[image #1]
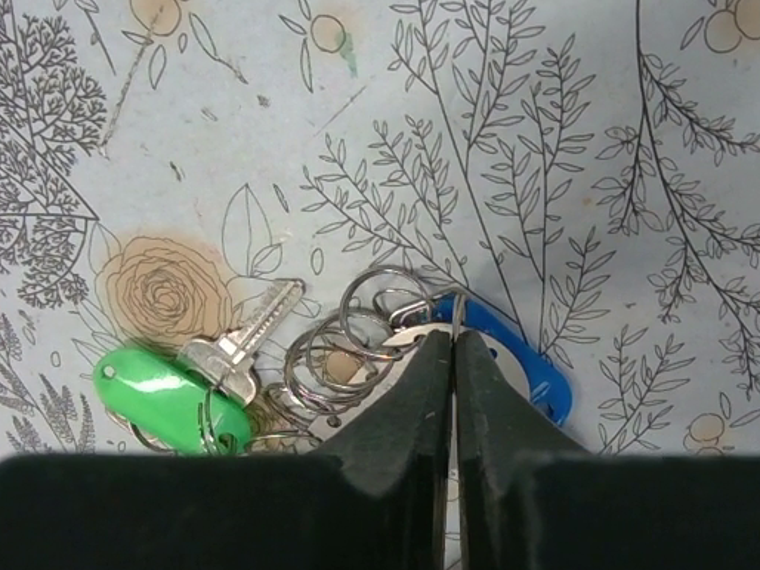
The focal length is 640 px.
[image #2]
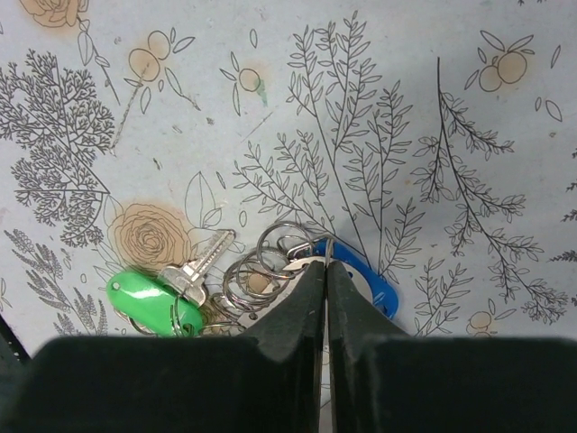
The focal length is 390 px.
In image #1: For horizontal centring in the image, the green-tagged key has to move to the right.
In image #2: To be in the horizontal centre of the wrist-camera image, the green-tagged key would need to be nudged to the right.
